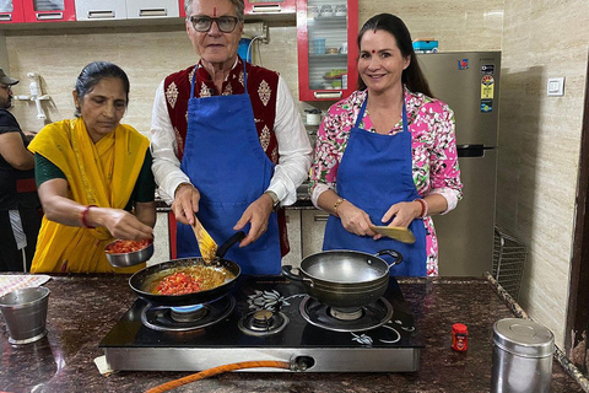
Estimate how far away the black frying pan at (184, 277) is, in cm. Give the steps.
Opposite edges: (129, 286), (240, 270)
True size ≈ 30.3 cm
Size in pixels = √((240 - 129)² + (286 - 270)²) = 112 px
Focal length ≈ 450 px
Depth = focal length · true size / size in pixels = 450 · 30.3 / 112 = 121.7 cm
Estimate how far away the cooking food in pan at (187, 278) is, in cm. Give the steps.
Opposite edges: (149, 285), (233, 274)
True size ≈ 22.8 cm
Size in pixels = √((233 - 149)² + (285 - 274)²) = 85 px
Depth = focal length · true size / size in pixels = 450 · 22.8 / 85 = 120.7 cm
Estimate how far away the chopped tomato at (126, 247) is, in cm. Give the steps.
Opposite edges: (106, 246), (148, 246)
True size ≈ 14.1 cm
Size in pixels = 148 - 106 = 42 px
Depth = focal length · true size / size in pixels = 450 · 14.1 / 42 = 151.1 cm
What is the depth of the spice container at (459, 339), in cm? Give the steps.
Opposite edges: (459, 322), (459, 352)
True size ≈ 6.7 cm
Size in pixels = 352 - 322 = 30 px
Depth = focal length · true size / size in pixels = 450 · 6.7 / 30 = 100.5 cm
